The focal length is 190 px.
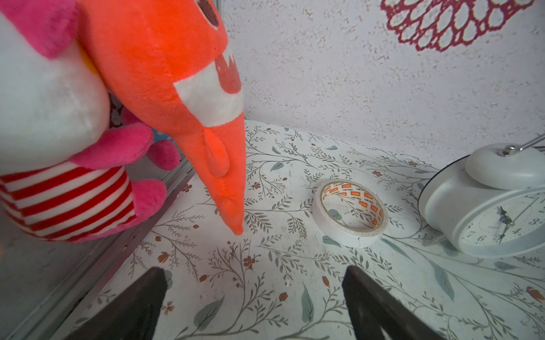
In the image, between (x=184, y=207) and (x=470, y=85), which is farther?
(x=470, y=85)

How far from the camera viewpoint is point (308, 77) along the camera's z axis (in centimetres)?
40.1

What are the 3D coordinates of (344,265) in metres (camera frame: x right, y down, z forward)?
(0.095, 0.102, 0.212)

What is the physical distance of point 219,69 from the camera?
0.113 meters

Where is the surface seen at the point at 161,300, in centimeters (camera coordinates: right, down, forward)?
(-4.5, 5.8, 8.9)

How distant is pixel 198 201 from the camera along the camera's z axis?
268 mm

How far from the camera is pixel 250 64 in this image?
1.407ft

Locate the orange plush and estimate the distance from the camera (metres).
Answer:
[176,88], 0.100 metres

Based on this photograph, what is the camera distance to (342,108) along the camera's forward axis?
16.28 inches

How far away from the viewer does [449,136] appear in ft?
1.246

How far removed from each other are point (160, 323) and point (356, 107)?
45.3 cm

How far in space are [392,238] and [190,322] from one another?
0.244 meters

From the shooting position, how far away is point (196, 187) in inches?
11.32

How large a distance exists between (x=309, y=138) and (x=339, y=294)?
27.1 cm

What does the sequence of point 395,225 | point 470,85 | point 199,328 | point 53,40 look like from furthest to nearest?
1. point 470,85
2. point 395,225
3. point 199,328
4. point 53,40

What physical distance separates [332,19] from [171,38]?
14.02 inches

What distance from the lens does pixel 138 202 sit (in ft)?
0.554

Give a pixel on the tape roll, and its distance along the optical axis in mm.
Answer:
[349, 211], 268 mm

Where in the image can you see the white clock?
(486, 206)

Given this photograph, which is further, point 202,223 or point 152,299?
point 202,223
